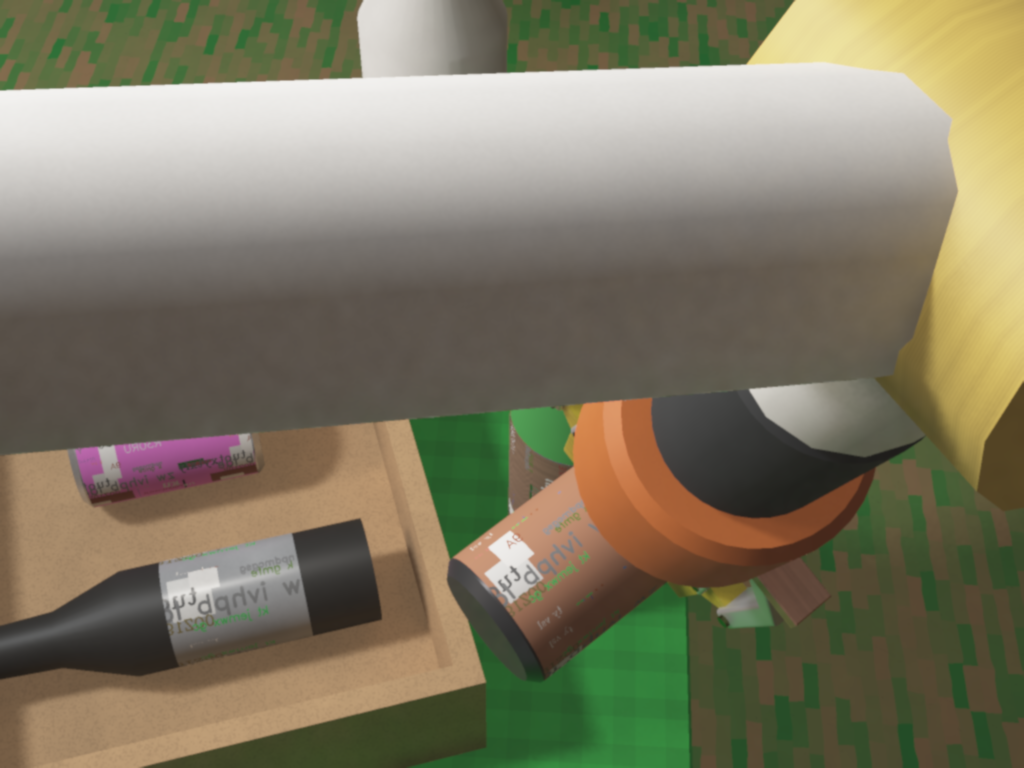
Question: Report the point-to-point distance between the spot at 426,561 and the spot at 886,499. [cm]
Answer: Looks like 115.9 cm.

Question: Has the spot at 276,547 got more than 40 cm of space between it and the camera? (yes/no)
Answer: Yes.

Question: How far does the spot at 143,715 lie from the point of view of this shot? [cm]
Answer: Approximately 77.7 cm.

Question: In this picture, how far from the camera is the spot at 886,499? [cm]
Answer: Approximately 178.9 cm.

